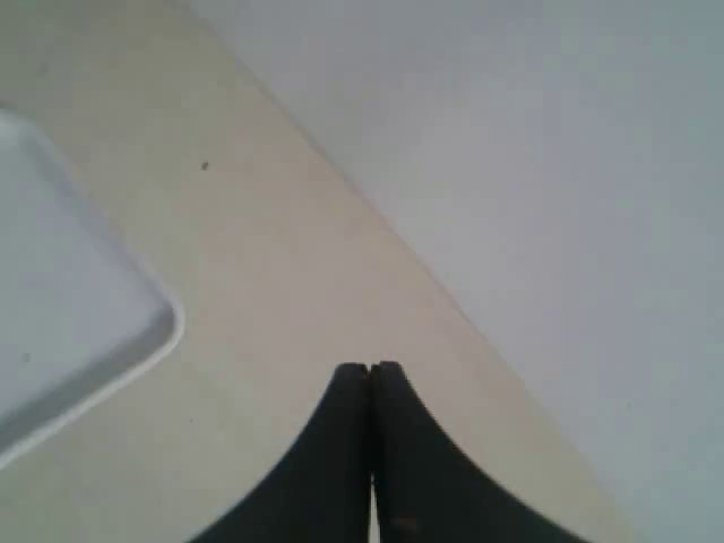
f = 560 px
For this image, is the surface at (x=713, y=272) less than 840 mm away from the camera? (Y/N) Y.
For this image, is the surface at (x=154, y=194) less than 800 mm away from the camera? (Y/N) Y.
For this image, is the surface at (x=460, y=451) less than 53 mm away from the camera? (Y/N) N.
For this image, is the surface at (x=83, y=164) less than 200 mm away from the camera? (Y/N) N.
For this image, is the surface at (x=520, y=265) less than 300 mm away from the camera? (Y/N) N.
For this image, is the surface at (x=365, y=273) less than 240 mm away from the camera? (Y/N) N.
